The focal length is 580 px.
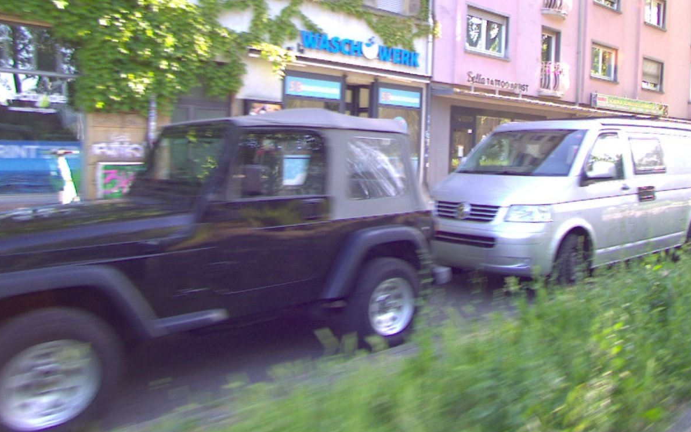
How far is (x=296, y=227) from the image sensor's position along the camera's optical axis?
3999 millimetres

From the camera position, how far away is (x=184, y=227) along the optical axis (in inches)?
140

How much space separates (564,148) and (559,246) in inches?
130

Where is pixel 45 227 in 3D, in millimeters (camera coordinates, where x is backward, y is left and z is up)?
(-3183, 1609, -55)

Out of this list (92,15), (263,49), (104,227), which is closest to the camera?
(104,227)

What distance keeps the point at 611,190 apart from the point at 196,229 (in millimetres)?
4992

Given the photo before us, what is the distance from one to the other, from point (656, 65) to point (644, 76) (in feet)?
4.97

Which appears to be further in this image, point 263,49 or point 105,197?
point 263,49

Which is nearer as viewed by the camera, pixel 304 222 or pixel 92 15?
pixel 304 222

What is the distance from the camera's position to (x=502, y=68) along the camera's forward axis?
1798 centimetres

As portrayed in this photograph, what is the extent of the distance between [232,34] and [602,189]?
860 cm

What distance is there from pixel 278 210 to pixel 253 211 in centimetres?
26

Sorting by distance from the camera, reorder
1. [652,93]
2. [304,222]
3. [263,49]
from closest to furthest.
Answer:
[304,222], [263,49], [652,93]

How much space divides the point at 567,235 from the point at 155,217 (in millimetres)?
4321

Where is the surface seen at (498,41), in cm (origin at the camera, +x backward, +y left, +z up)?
(-1851, -508, 556)

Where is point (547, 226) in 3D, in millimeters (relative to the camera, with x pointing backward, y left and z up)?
(-5838, -2067, -100)

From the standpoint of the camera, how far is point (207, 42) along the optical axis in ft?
38.8

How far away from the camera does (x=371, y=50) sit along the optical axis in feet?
48.1

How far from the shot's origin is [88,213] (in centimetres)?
354

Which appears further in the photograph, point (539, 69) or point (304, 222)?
point (539, 69)

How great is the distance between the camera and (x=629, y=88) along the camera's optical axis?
78.1ft

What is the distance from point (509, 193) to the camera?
604 centimetres

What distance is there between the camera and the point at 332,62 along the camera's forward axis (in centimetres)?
1378
